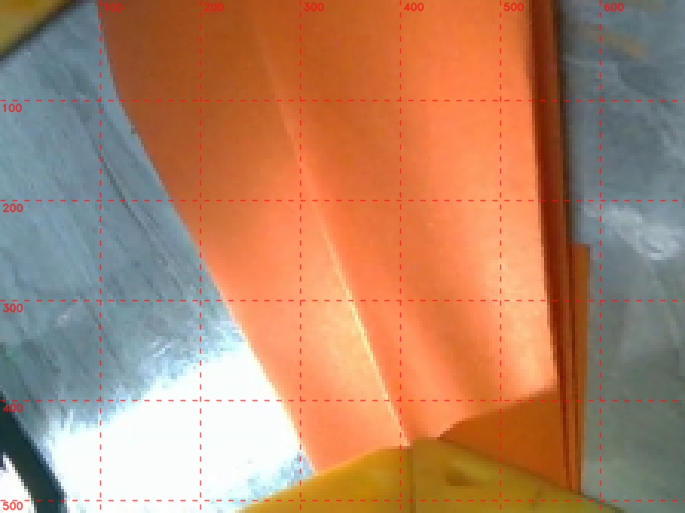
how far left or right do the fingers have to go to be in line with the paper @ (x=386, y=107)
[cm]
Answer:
0.3 cm left
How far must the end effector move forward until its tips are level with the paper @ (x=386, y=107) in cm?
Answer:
0.5 cm
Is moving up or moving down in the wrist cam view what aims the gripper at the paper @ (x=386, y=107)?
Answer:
Up
